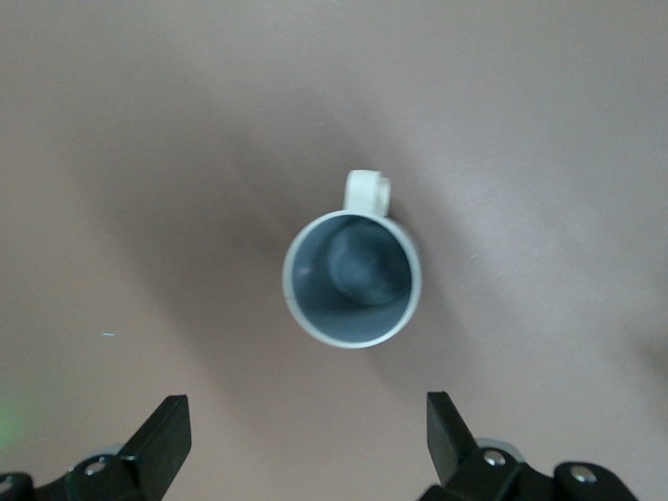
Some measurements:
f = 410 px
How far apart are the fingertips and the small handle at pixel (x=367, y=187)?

14.8 cm

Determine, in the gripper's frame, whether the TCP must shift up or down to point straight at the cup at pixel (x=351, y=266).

up

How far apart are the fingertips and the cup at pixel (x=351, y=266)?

17.8 cm

